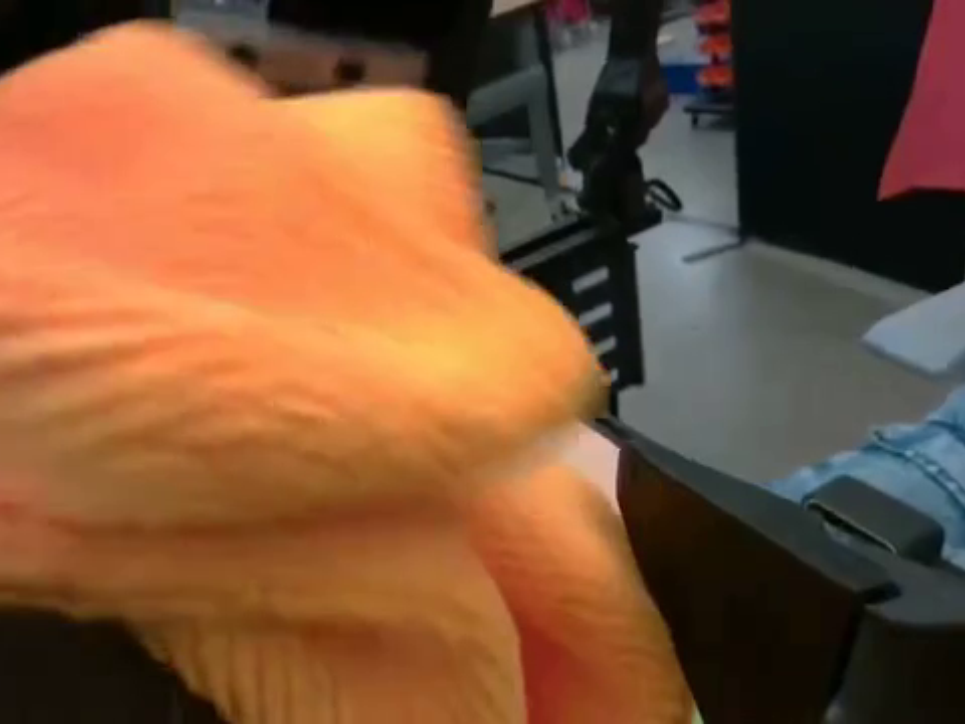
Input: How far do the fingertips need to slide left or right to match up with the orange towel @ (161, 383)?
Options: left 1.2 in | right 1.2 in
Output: left 1.2 in
